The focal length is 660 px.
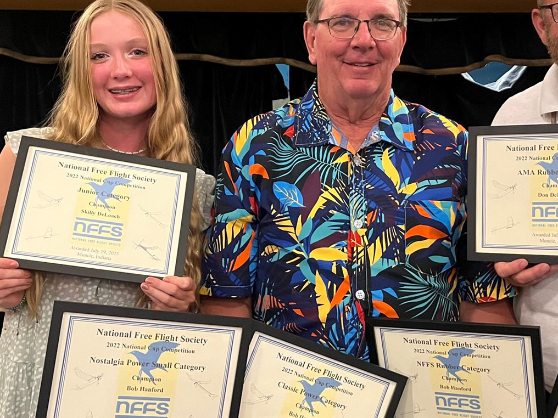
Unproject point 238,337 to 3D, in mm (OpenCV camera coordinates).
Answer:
(-83, 268, 1412)

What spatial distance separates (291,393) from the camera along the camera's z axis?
4.63 ft

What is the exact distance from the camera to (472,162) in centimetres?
146

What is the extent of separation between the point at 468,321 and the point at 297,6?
114 inches

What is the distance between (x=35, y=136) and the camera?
176 centimetres

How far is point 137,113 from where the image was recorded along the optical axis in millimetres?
1739

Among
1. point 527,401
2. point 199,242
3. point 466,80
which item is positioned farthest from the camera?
point 466,80

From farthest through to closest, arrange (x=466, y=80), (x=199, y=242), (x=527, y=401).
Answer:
(x=466, y=80) → (x=199, y=242) → (x=527, y=401)

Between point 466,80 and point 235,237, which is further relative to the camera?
point 466,80

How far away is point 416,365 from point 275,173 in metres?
0.54

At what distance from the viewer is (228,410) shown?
1.41 m

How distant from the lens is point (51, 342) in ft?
4.64

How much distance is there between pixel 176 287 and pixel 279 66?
10.2 ft

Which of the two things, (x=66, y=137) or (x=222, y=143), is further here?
(x=222, y=143)

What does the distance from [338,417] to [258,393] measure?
175 mm

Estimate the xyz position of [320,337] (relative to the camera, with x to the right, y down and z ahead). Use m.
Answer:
(0.10, 0.30, 1.52)

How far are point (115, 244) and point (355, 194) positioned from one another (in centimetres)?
56

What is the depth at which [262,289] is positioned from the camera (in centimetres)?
160

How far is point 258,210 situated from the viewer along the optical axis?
5.20 feet

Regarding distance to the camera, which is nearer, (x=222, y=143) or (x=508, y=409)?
(x=508, y=409)

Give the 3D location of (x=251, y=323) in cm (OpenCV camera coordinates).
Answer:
(-6, 24, 141)

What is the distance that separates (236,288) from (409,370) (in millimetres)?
448

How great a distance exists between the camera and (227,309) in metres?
1.64
